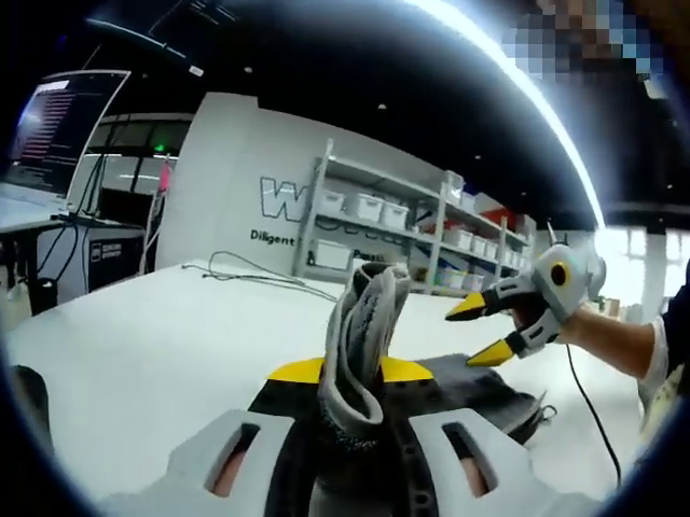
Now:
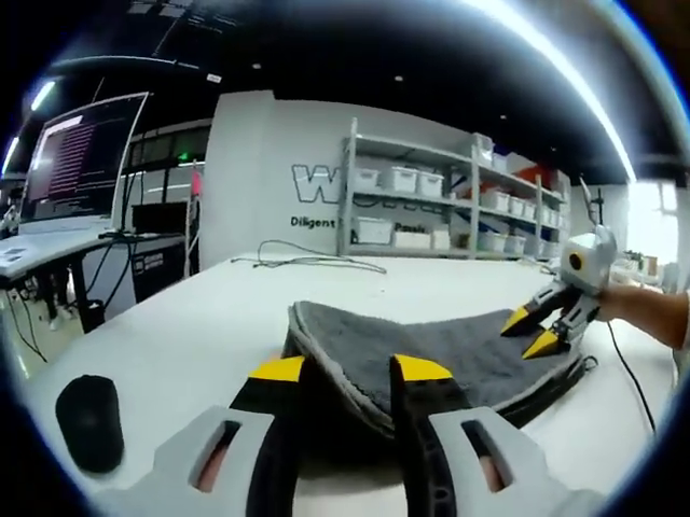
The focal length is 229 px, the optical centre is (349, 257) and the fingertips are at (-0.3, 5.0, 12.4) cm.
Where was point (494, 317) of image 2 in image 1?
[445, 362]
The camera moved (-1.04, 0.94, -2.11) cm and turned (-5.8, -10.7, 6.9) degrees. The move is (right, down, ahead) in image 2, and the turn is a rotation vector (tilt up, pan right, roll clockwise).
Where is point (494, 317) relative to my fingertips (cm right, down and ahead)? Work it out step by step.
Match in image 1: (445, 362)
Lens distortion: too large to triangulate
Depth ~ 27.8 cm
Right of the camera ~ 21.2 cm
Down from the camera ~ 8.7 cm
Offset = (right, down, depth) - fingertips = (21.2, 8.7, 27.8) - (-0.3, 5.0, 12.4) = (21.5, 3.7, 15.4) cm
Between the fingers? no
